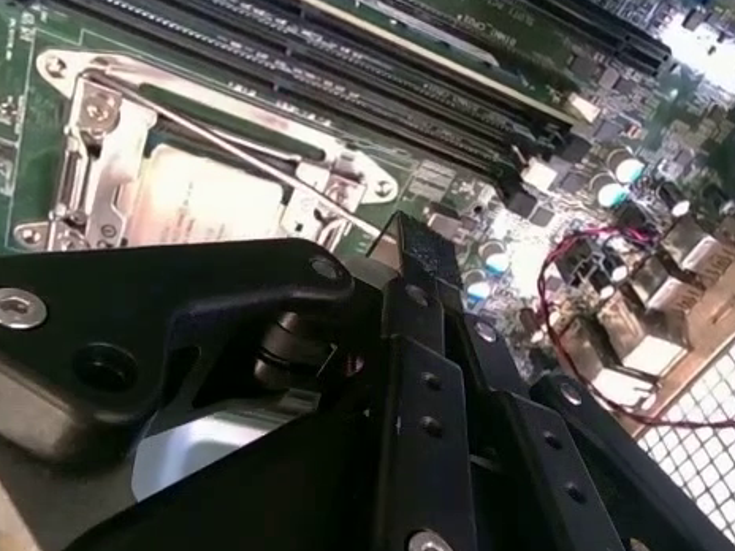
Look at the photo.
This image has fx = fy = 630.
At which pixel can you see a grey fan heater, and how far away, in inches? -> Not visible
Locate a thin locking lever with one point. -> (227, 143)
How far into the scene is point (615, 70), counting from the camera, in inches? No need to be exact. Number only. -> 7
is point (293, 428) closer than 1.6 inches to the camera
Yes or no? -> No
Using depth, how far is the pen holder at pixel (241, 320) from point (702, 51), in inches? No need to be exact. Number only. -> Pen holder not found
